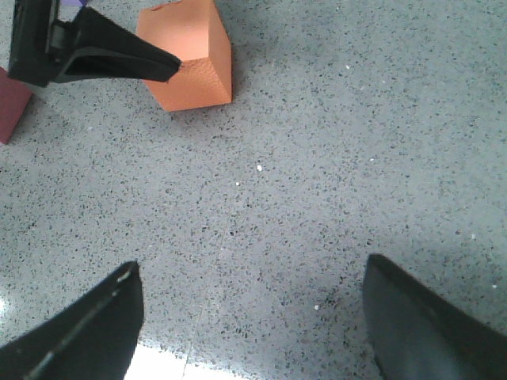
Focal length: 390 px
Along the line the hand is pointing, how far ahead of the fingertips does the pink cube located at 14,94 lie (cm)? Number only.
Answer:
27.4
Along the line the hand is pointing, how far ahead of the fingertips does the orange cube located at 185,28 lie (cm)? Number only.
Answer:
21.7
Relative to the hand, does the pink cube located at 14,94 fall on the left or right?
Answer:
left
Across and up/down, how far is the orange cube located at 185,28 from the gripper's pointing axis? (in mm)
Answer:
left: 53, then up: 75
